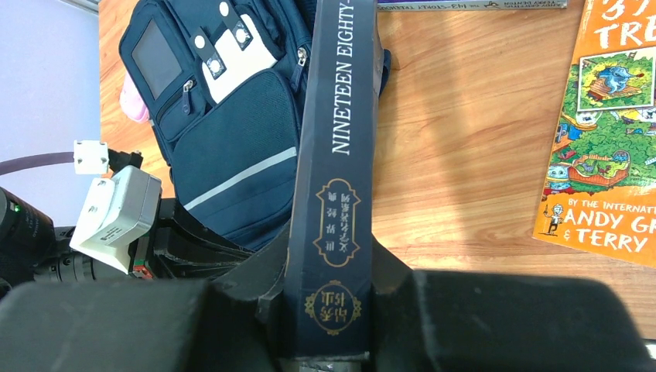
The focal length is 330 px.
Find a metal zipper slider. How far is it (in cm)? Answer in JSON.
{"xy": [302, 52], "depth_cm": 33.5}
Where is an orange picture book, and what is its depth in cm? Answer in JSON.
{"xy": [595, 217], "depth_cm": 22.1}
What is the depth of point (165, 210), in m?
0.263
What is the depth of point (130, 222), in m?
0.211
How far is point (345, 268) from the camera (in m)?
0.069
